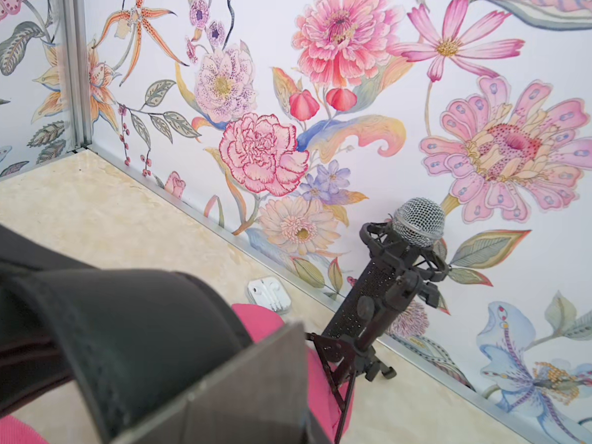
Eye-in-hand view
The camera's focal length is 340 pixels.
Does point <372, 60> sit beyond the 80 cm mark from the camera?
no

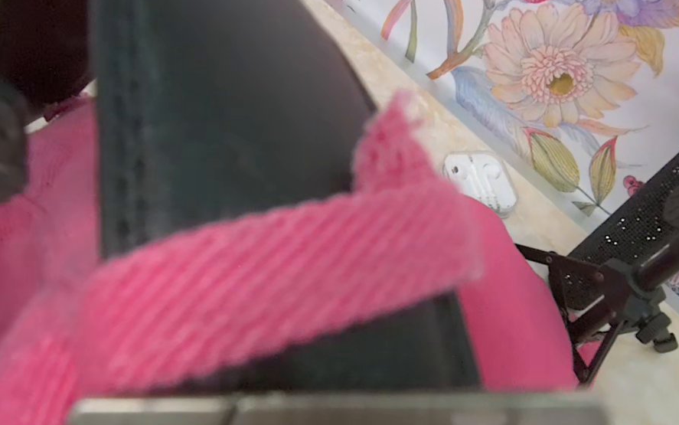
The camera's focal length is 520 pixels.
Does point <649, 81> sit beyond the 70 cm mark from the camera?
no

